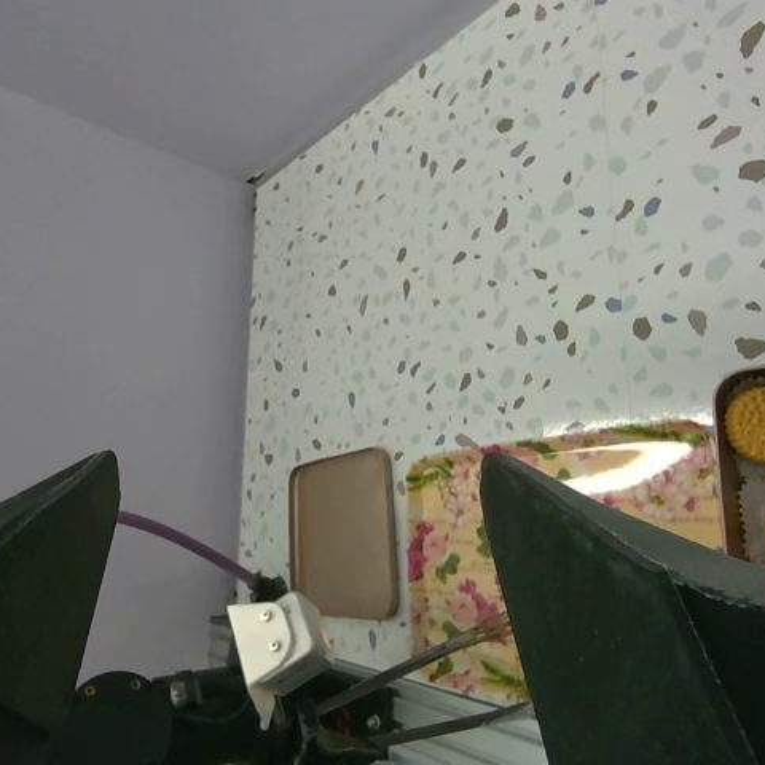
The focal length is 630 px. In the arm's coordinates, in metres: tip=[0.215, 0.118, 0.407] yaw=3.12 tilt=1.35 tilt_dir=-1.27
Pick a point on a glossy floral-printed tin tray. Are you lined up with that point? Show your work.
Glossy floral-printed tin tray: pixel (654, 474)
Spot straight below the gripper: right of the picture
Offset right in the picture: about -0.106 m
Offset up in the picture: about 0.053 m
Picture right, in the arm's axes = (cos(yaw), sin(yaw)) = (cos(3.12), sin(3.12)) = (-1.000, 0.022)
Picture up, in the arm's axes = (-sin(yaw), cos(yaw)) = (-0.022, -1.000)
Move = offset right * picture right + offset up * picture up = -0.106 * (-1.000, 0.022) + 0.053 * (-0.022, -1.000) = (0.105, -0.055) m
Target = tip + move = (0.215, 0.118) + (0.105, -0.055) = (0.320, 0.063) m
Distance to move = sqrt(0.105^2 + (-0.055)^2) = 0.119 m
Lined up (within 0.02 m)? 0.119 >= 0.02, so no
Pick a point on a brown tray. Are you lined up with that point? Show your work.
Brown tray: pixel (729, 478)
Spot straight below the gripper: right of the picture
Offset right in the picture: about -0.045 m
Offset up in the picture: about 0.037 m
Picture right, in the arm's axes = (cos(yaw), sin(yaw)) = (cos(3.12), sin(3.12)) = (-1.000, 0.022)
Picture up, in the arm's axes = (-sin(yaw), cos(yaw)) = (-0.022, -1.000)
Move = offset right * picture right + offset up * picture up = -0.045 * (-1.000, 0.022) + 0.037 * (-0.022, -1.000) = (0.044, -0.038) m
Target = tip + move = (0.215, 0.118) + (0.044, -0.038) = (0.259, 0.080) m
Distance to move = sqrt(0.044^2 + (-0.038)^2) = 0.058 m
Lined up (within 0.02 m)? 0.058 >= 0.02, so no
